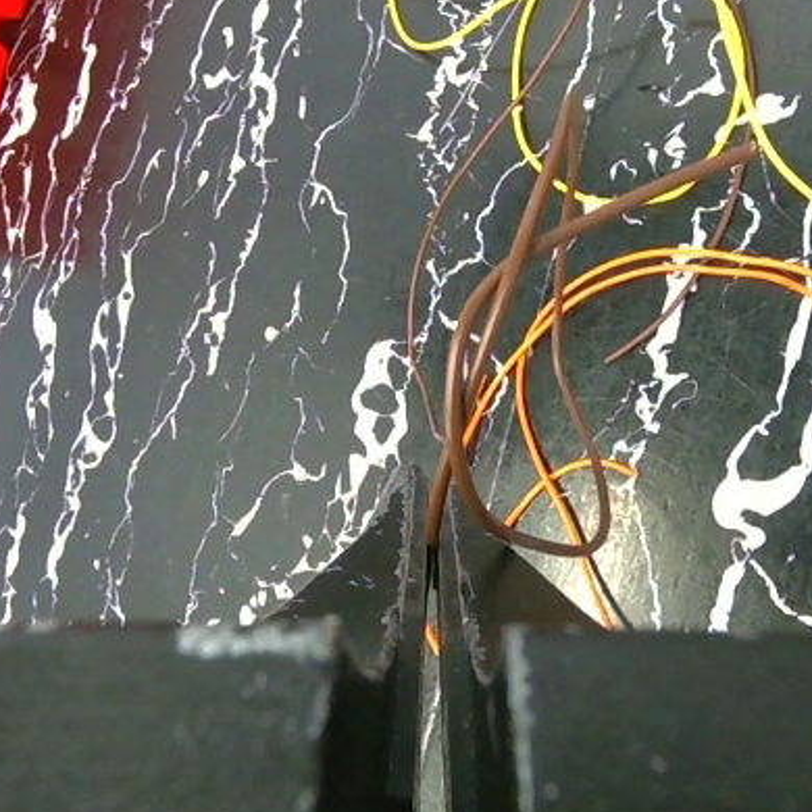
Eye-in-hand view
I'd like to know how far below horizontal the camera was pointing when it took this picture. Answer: 54 degrees
